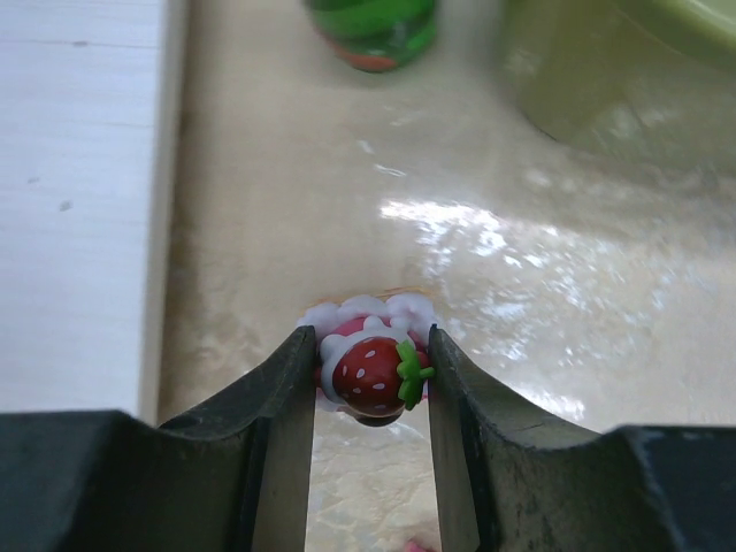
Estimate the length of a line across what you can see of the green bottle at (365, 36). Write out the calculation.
Physical span ~ 5.8 cm
Opposite edges: (322, 36), (434, 36)
Span in the image = 434 - 322 = 112 px
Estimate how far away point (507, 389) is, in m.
0.094
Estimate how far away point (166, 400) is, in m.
0.281
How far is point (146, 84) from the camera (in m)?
0.205
